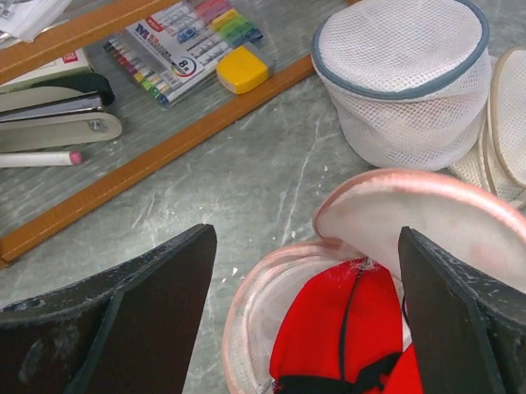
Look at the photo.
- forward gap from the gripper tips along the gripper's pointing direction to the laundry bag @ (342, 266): 9 cm
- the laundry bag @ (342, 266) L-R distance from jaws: 2 cm right
